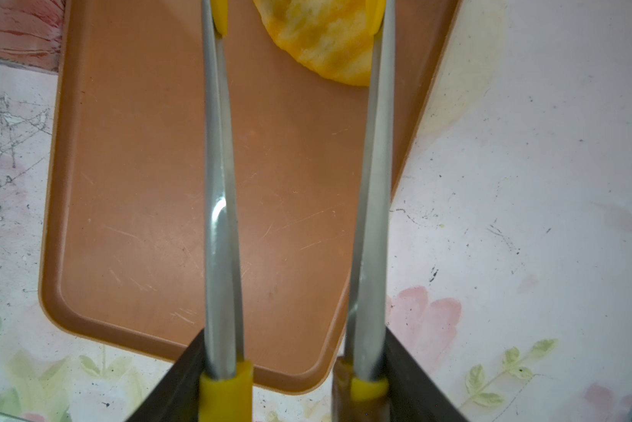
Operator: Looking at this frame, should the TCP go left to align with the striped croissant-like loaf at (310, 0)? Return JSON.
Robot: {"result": false}
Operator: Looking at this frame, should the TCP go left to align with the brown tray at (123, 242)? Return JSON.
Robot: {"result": true}
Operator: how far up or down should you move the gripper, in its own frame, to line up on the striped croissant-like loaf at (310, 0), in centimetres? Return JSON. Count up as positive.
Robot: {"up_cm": 11.4}
